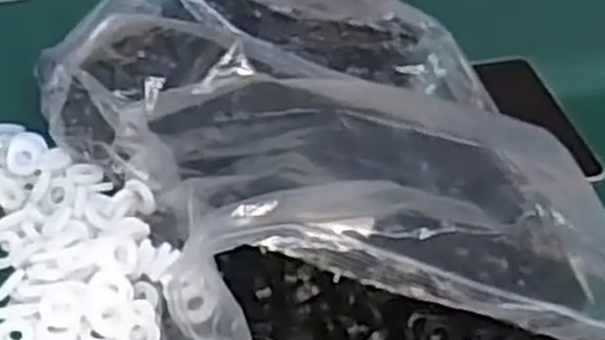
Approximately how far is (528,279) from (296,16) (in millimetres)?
273

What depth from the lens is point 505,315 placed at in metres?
0.437

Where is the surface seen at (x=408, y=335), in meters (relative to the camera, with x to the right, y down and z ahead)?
(0.061, 0.096, 0.525)

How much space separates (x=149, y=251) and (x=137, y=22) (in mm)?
202

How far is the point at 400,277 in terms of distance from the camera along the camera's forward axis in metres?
0.425

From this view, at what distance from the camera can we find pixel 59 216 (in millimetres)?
627

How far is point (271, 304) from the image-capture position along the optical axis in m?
0.557

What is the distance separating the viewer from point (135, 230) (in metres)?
0.592

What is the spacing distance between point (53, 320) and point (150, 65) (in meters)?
0.193

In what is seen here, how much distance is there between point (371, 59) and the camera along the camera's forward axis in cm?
71.3

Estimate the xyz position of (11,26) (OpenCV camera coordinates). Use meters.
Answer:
(-0.327, -0.161, 0.998)

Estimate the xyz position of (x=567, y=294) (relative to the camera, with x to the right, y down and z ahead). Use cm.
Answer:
(16.5, 7.8, 57.4)

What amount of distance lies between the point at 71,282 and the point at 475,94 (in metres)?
0.348

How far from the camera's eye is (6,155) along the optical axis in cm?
67.9

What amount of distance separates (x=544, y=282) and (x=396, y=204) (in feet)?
0.481

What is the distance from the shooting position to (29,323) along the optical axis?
544 millimetres

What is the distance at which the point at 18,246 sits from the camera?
607mm

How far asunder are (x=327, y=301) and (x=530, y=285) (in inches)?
5.07
